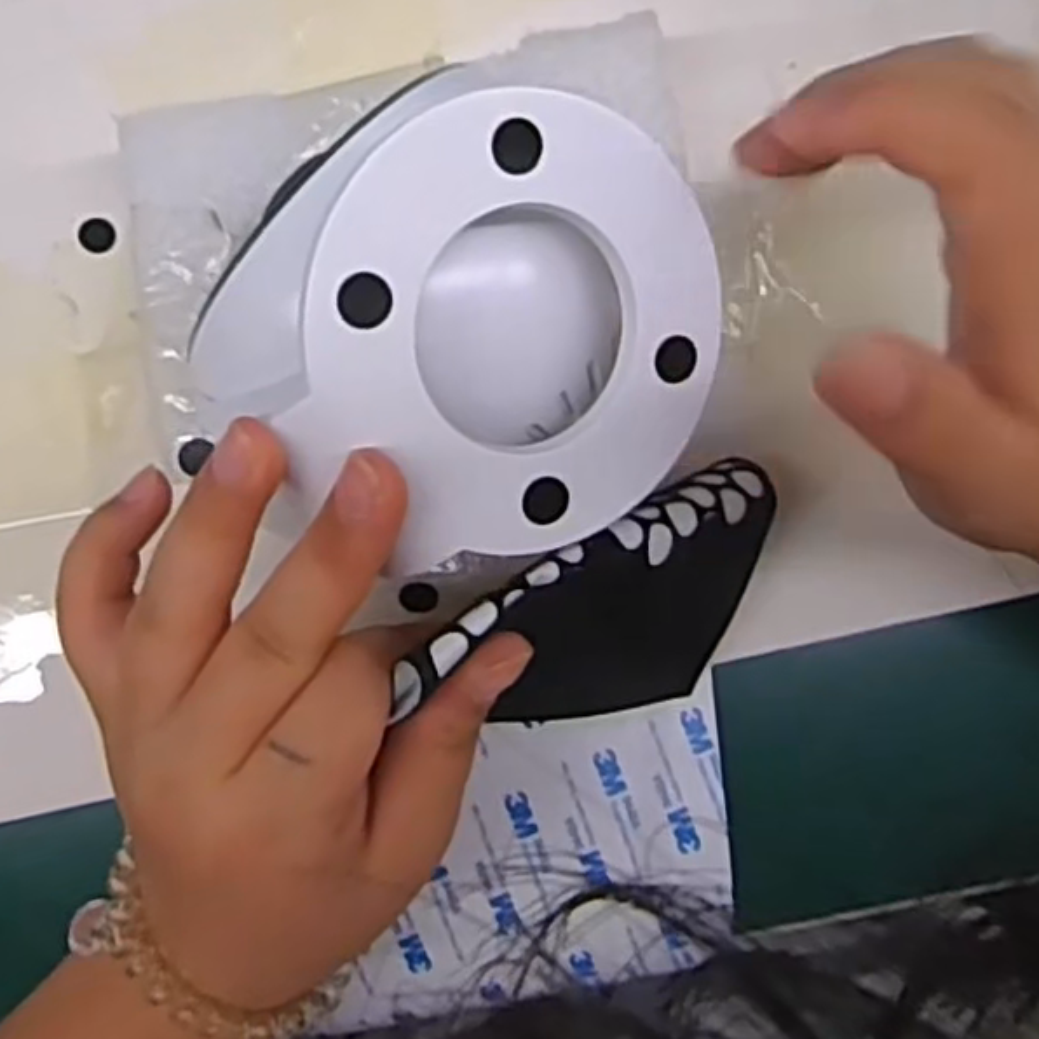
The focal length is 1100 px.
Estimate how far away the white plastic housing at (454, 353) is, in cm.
21.8
